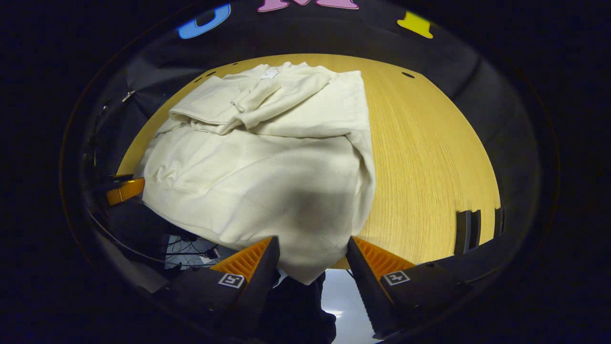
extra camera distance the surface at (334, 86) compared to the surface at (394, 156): 8 centimetres.
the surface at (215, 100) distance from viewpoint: 22 centimetres.
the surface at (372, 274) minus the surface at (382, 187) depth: -9 centimetres.
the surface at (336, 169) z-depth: 16 centimetres.
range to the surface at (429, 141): 20 centimetres.
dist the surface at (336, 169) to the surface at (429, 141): 20 centimetres.
